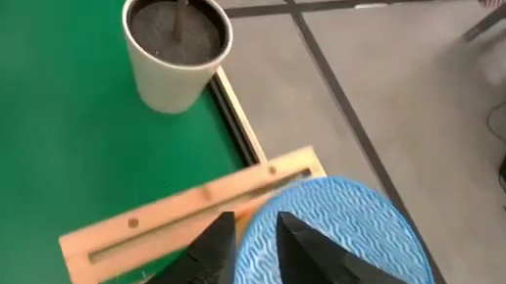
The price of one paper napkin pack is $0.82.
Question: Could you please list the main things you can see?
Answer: I can see a pale pot-like container, a light wooden piece, a rounded blue item with pale flecks, and dark gripper fingers.

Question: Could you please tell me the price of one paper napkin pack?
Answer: $0.82

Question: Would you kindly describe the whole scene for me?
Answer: A green surface fills the left side, with a pale container with a dark inside and a light wooden piece on it. A rounded blue item with pale flecks is near the dark gripper fingers at the bottom. Grey flooring with dark lines is visible on the right.

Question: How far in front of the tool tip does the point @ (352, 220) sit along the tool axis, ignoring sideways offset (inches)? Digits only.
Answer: 2.7

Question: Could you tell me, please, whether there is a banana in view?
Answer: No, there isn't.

